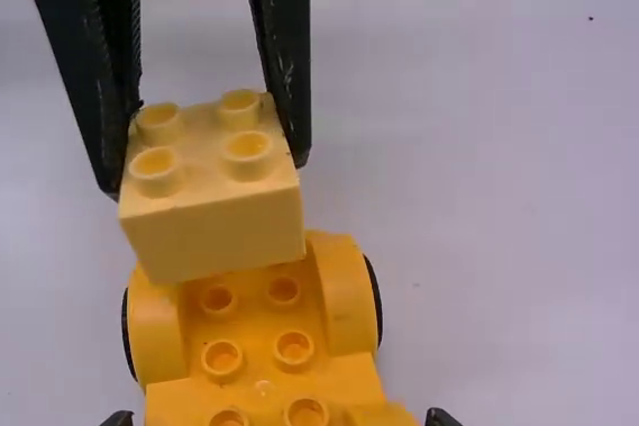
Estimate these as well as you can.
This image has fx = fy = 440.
Input: Which way should the square yellow plastic block at pixel x=219, y=229 slide to reach the nearer side edge of the photo, right or left?
Output: left
Input: Which way should the square yellow plastic block at pixel x=219, y=229 slide to reach the nearer side edge of the photo, left or right?
Output: left
